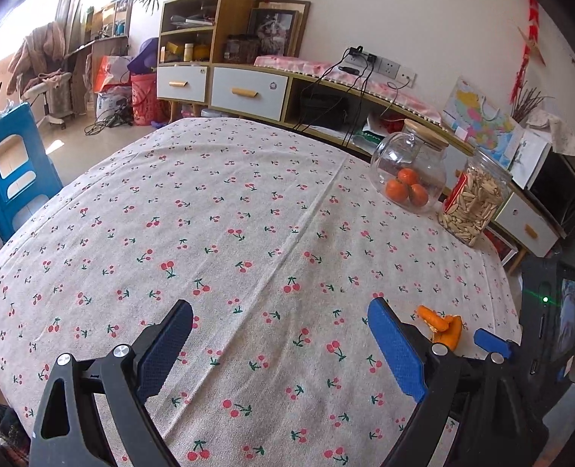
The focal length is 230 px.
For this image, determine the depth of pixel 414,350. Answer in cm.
6.9 cm

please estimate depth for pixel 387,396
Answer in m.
0.138 m

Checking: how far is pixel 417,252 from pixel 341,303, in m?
0.148 m

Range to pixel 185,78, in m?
0.869 m

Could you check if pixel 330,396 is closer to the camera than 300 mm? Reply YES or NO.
YES

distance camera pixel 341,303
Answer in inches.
7.7 in

